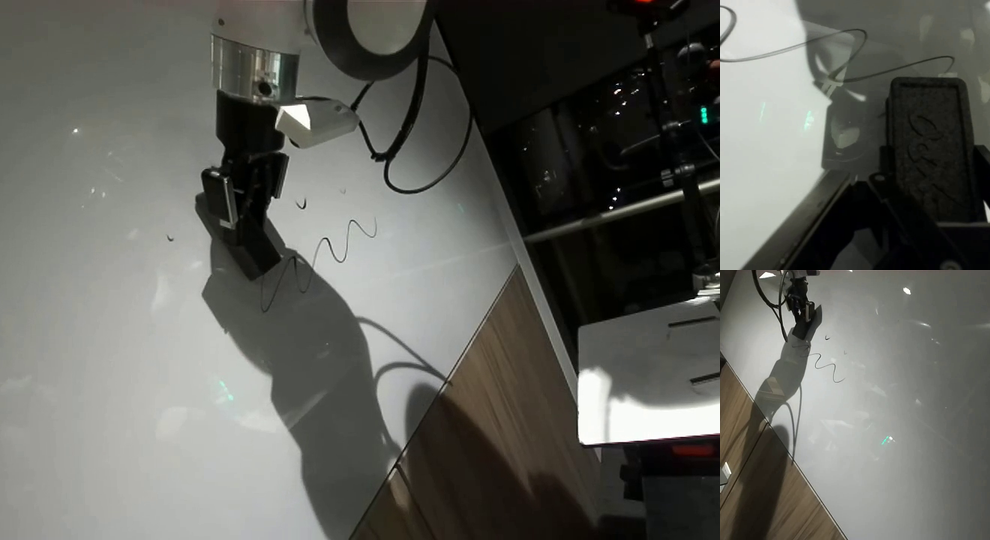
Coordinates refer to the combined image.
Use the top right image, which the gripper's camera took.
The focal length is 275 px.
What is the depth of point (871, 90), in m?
0.21
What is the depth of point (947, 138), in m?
0.16
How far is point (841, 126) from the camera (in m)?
0.20
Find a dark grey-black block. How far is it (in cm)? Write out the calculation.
Pixel: (932, 143)
Edge pixels: (892, 156), (973, 144)
Size in pixels = √((973 − 892)² + (156 − 144)²) = 82 px
True size ≈ 4.8 cm
Depth = focal length × true size / size in pixels = 275 × 4.8 / 82 = 16.1 cm
